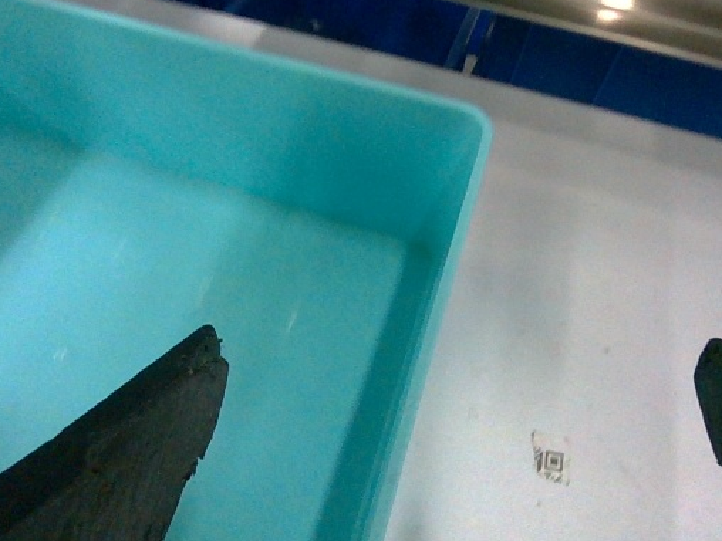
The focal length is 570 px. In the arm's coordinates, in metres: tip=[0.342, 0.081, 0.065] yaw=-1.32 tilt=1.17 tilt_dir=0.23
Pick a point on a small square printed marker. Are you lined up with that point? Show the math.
Small square printed marker: pixel (553, 463)
Going straight down, the gripper lands at: (412, 508)
Error right in the image ≈ 0.061 m
Error up in the image ≈ 0.020 m
Image right, in the arm's axes = (cos(yaw), sin(yaw)) = (cos(-1.32), sin(-1.32)) = (0.248, -0.969)
Image up, in the arm's axes = (-sin(yaw), cos(yaw)) = (0.969, 0.248)
Move = error right × image right + error up × image up = 0.061 × (0.248, -0.969) + 0.020 × (0.969, 0.248) = (0.035, -0.054) m
New position = tip + move = (0.342, 0.081) + (0.035, -0.054) = (0.377, 0.027) m
Distance to move = √(0.035² + (-0.054)²) = 0.064 m
Lined up (within 0.02 m)? 0.064 ≥ 0.02, so no
